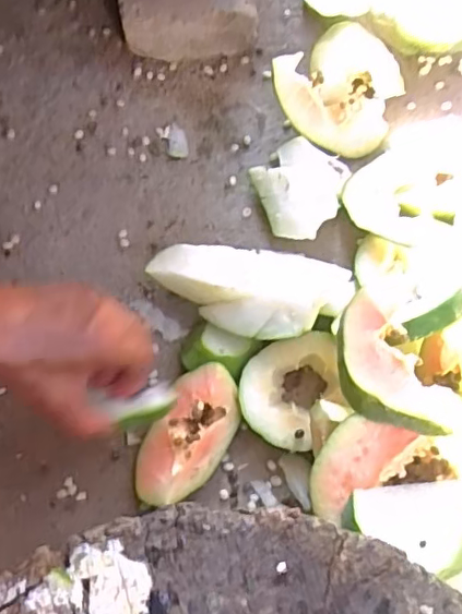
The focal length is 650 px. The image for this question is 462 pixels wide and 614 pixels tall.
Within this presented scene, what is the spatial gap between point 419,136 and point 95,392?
31.9cm

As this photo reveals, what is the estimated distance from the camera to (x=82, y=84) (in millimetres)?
544

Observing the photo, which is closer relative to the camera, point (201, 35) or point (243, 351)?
point (243, 351)

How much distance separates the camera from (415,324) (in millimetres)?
368

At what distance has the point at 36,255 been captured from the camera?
50.0 centimetres

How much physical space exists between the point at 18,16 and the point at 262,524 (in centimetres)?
52.3

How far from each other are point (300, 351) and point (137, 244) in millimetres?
155

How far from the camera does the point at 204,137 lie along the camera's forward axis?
20.90 inches

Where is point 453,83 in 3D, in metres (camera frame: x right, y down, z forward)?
(0.192, -0.192, 0.543)

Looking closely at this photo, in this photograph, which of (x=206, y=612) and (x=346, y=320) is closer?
(x=206, y=612)

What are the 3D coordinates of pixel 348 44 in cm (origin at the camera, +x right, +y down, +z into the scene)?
(9.0, -20.0, 48.4)

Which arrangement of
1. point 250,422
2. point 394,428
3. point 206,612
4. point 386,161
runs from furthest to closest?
point 386,161 → point 250,422 → point 394,428 → point 206,612

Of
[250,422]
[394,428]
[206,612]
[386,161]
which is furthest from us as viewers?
[386,161]

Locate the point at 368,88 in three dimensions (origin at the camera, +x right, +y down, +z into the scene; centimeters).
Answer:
(11.5, -18.2, 53.1)

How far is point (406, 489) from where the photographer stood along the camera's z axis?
35.6cm

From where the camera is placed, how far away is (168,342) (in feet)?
1.53

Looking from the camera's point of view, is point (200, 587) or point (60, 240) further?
point (60, 240)

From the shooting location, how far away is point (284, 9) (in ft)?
1.86

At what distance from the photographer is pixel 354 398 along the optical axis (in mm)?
365

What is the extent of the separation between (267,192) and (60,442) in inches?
9.07

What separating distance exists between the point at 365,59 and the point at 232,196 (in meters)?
0.15

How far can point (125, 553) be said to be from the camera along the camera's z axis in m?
0.23

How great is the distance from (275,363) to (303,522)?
19.7 cm
